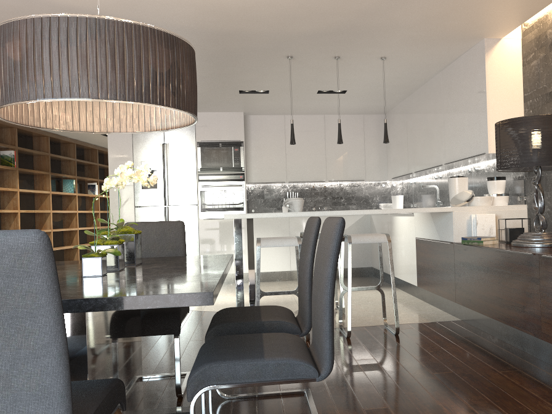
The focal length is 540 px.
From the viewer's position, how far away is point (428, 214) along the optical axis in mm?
5323

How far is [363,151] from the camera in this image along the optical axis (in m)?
8.33

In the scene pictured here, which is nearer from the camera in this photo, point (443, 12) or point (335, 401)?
point (335, 401)

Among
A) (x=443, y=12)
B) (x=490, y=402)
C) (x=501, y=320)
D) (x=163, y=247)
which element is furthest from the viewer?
(x=443, y=12)

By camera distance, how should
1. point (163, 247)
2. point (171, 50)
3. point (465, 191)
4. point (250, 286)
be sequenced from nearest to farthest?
point (171, 50), point (163, 247), point (465, 191), point (250, 286)

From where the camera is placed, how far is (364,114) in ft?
27.3

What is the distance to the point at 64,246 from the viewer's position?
10.0 m

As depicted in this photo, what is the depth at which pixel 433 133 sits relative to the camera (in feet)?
20.1

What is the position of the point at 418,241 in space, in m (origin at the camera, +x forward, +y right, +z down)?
(5.70, 1.52, 0.37)

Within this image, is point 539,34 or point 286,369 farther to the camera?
point 539,34

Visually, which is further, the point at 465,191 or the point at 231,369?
the point at 465,191

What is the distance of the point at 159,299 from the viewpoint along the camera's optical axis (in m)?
1.61

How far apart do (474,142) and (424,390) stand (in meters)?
2.87

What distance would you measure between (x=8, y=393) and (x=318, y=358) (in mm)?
1043

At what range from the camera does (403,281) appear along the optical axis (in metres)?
6.48

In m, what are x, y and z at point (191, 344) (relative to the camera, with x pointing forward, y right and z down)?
(4.27, -0.64, 1.06)

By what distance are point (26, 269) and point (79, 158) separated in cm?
1055

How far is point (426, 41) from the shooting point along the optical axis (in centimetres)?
479

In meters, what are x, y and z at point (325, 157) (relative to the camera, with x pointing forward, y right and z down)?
(8.30, 0.77, -0.76)

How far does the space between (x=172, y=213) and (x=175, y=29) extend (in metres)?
3.83

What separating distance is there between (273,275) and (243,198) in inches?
47.9

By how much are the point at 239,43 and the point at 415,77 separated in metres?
2.26

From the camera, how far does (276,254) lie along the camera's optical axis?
26.3ft
